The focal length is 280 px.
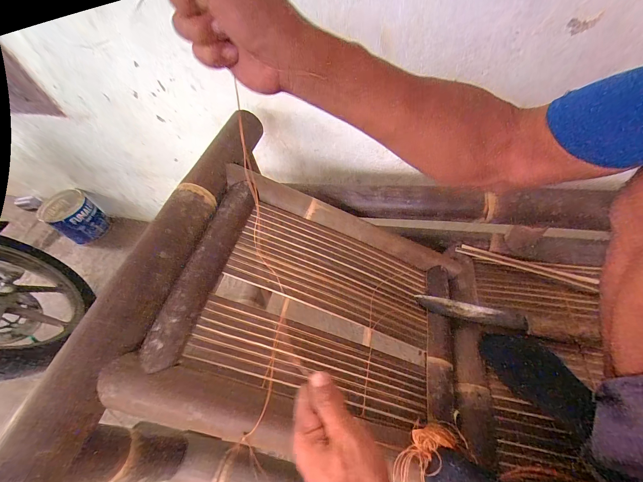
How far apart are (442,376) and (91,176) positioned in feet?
4.144

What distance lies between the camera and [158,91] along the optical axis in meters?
0.663

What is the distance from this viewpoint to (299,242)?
496mm

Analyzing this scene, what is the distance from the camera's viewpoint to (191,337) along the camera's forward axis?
366 millimetres

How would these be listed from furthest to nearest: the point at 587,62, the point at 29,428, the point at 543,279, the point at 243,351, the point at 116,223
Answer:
the point at 116,223, the point at 543,279, the point at 587,62, the point at 243,351, the point at 29,428

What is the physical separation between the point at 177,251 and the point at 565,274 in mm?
729

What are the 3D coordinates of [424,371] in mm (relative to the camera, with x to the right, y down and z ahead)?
(174, 220, 470)

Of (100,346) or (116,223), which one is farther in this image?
(116,223)

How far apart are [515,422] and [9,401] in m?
1.372

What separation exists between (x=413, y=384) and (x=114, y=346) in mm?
426

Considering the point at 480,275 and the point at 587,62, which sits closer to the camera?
the point at 587,62

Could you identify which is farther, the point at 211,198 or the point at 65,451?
the point at 211,198

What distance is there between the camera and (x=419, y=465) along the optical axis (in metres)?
0.372

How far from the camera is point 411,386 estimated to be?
1.470ft

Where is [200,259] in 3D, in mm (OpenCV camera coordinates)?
(-179, 28, 409)

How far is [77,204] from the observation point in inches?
45.66

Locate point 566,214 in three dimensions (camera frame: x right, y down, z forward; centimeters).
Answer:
(44.2, -4.8, 50.2)

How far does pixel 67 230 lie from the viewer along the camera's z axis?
110.4 centimetres

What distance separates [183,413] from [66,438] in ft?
0.345

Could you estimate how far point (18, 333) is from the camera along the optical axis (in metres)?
0.805

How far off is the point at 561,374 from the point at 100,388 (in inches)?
26.60

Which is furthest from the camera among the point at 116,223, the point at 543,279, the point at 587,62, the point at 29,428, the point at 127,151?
the point at 116,223

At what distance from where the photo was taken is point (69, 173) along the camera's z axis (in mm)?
1035
